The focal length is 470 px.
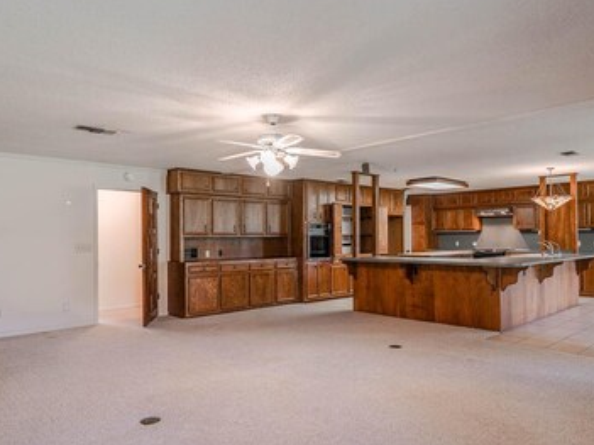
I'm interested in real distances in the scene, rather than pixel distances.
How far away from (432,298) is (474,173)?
2.90 meters

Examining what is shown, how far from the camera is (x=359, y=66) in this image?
3057mm

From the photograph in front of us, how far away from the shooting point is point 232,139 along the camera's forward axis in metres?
5.36

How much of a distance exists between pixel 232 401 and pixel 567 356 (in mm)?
3519

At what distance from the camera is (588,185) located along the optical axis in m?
9.52

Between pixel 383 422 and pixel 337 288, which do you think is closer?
pixel 383 422

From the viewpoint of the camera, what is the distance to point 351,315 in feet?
24.4

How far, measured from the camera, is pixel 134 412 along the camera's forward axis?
3.50 meters

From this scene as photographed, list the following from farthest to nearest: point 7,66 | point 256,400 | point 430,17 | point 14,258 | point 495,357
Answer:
point 14,258, point 495,357, point 256,400, point 7,66, point 430,17

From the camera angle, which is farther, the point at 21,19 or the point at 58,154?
the point at 58,154

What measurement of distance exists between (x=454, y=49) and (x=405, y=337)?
3.90m

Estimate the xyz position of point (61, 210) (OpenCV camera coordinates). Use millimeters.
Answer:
(-3314, -161, 6780)

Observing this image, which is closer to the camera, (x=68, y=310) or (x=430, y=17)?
(x=430, y=17)

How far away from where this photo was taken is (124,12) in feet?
7.73

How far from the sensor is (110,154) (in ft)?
21.0

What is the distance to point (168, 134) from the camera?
5.06 meters

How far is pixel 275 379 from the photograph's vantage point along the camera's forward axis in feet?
13.7

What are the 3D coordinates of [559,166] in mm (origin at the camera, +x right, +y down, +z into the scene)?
(4361, -919, 7613)

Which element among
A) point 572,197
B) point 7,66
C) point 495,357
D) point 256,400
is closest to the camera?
point 7,66

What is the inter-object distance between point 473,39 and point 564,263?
647 centimetres

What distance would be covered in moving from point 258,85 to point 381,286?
4880 millimetres

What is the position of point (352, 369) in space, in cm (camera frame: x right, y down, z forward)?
(54, 140, 442)

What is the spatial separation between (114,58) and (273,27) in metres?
1.10
